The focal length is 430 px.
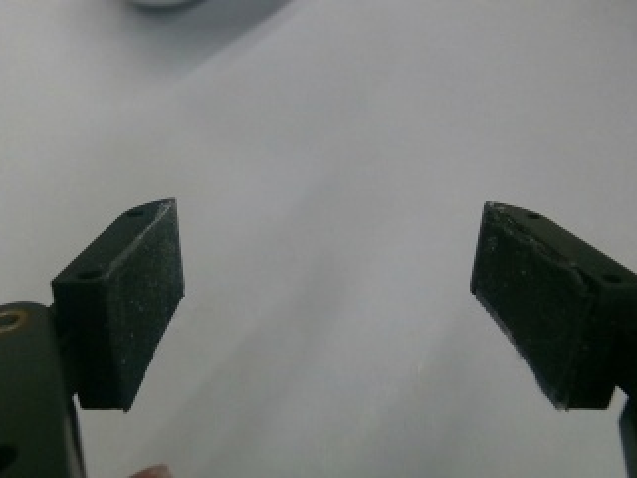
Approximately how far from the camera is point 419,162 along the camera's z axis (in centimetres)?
20.9

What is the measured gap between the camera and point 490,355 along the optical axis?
176 millimetres

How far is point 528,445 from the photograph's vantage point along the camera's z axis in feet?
0.537

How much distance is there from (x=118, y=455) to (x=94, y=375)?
94mm

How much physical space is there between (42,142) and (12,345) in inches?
6.55

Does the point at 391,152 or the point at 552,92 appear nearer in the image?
the point at 391,152

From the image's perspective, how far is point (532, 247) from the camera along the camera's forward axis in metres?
0.086

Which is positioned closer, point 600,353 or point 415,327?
point 600,353

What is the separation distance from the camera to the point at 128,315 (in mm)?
77

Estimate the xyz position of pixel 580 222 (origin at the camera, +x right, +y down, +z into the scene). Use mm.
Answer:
(122, -8, 205)

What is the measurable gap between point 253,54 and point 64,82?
9.6cm

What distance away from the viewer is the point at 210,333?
16.7cm

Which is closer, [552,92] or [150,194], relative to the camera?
[150,194]

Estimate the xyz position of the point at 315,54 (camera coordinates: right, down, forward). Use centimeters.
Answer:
(-0.2, -9.9, 23.0)

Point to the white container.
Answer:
(162,2)

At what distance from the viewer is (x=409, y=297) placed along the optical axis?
7.15 inches

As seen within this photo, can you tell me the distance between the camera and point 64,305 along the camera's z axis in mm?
70

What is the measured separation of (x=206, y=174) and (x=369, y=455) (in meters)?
0.134
